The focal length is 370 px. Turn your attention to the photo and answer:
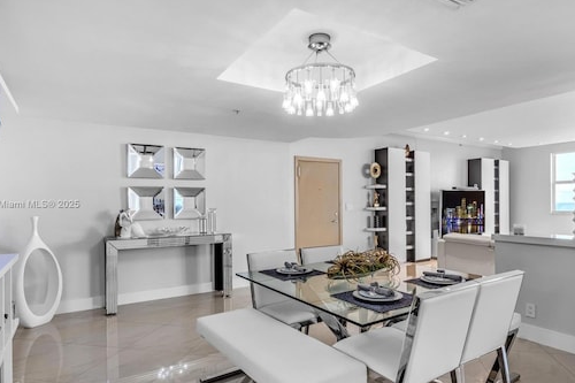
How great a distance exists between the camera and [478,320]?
185 centimetres

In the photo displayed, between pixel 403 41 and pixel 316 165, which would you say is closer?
pixel 403 41

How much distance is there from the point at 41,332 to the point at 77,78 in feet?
8.02

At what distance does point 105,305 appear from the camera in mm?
4324

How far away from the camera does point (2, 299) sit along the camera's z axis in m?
1.98

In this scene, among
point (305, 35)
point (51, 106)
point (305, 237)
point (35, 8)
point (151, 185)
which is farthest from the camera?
point (305, 237)

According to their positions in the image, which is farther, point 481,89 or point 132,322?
point 132,322

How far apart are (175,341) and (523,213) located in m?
8.26

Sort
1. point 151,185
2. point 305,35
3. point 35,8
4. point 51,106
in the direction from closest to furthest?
1. point 35,8
2. point 305,35
3. point 51,106
4. point 151,185

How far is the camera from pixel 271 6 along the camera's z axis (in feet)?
5.73

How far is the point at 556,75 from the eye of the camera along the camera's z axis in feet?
8.74

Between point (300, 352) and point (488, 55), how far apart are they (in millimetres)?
2095

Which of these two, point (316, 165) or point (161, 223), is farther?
point (316, 165)

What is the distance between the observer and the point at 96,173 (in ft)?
14.6

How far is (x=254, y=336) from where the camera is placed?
2083mm

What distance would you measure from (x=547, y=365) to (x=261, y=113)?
3.27 m

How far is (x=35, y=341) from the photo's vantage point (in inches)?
133

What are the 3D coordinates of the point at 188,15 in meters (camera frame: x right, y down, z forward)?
(-0.49, -0.86, 1.87)

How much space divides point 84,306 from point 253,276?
8.86ft

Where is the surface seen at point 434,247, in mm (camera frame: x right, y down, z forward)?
(2897, 1115, 7192)

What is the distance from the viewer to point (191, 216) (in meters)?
4.95

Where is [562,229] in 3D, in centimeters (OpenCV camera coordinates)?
(593, 82, 776)

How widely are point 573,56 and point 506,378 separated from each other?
2045 mm
